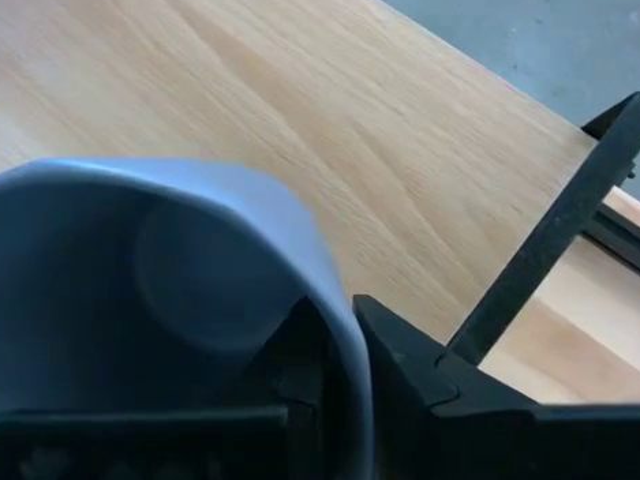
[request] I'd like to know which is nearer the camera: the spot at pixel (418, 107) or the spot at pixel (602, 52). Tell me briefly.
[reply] The spot at pixel (418, 107), by the look of it.
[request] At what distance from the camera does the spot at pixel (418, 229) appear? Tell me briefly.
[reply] 17.5 centimetres or so.
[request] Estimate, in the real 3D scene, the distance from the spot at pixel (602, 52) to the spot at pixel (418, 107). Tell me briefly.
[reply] Around 125.6 centimetres.
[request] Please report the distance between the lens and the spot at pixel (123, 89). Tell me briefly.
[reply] Its depth is about 18.8 centimetres.
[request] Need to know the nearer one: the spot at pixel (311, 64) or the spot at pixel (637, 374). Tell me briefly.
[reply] The spot at pixel (311, 64).
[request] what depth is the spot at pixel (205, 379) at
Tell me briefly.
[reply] It's roughly 14.0 centimetres from the lens.
